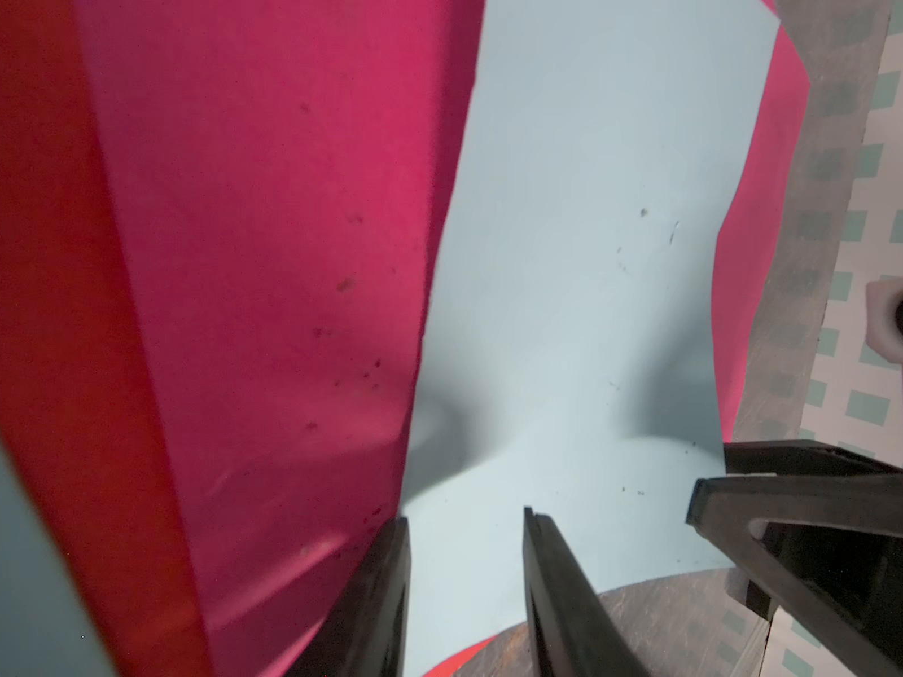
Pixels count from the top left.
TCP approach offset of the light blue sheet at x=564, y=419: 1.3 in.
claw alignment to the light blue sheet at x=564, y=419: Right: 1.3 in, then up: 0.4 in.
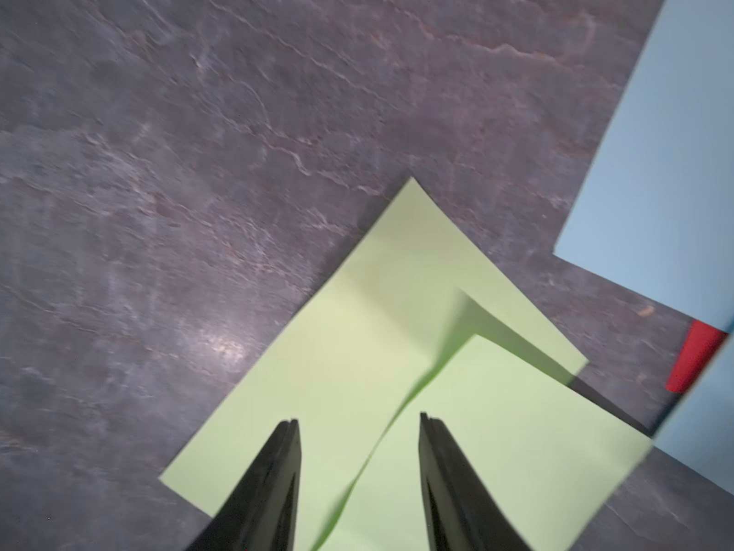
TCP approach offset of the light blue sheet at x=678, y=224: 3.9 in.
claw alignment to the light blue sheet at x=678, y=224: Right: 7.1 in, then up: 1.2 in.
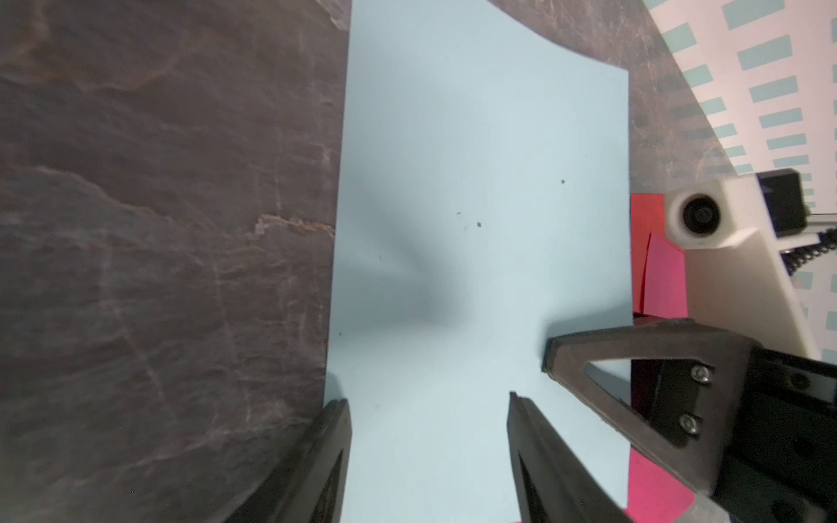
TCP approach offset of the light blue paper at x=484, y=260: 1.9 in.
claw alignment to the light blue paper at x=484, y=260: Right: 1.0 in, then up: 1.1 in.
